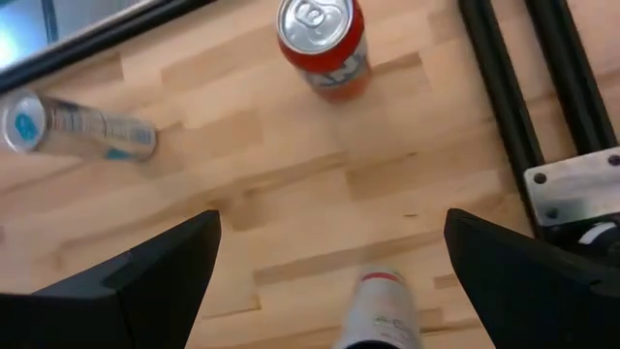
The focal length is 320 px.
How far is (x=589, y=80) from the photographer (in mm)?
274

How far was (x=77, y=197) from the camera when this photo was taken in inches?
16.42

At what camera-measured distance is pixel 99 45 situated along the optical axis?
1.333ft

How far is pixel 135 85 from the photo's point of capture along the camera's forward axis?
0.40 m

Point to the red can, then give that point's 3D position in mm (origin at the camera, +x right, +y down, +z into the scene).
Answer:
[325, 44], at (11, -92, 220)

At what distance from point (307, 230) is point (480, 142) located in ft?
0.65

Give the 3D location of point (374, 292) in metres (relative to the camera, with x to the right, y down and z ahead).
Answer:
(0.050, 0.090, 0.243)

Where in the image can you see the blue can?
[78,126]

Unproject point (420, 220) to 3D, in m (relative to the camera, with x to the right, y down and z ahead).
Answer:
(0.113, 0.045, 0.319)

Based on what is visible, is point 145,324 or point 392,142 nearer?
point 145,324

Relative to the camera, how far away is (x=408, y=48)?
0.33 m

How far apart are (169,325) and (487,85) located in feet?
1.08

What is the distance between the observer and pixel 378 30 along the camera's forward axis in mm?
334

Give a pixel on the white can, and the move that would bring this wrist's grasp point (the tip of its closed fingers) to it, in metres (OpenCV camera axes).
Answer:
[377, 310], offset (0.034, 0.071, 0.098)

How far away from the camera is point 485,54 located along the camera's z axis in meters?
0.30

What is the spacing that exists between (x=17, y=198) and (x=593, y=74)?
702 mm

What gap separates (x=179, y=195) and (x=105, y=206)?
113 mm

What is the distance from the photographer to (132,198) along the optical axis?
1.302 ft

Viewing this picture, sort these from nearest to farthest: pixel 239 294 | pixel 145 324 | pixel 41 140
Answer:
pixel 145 324, pixel 41 140, pixel 239 294

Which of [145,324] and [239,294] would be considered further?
[239,294]
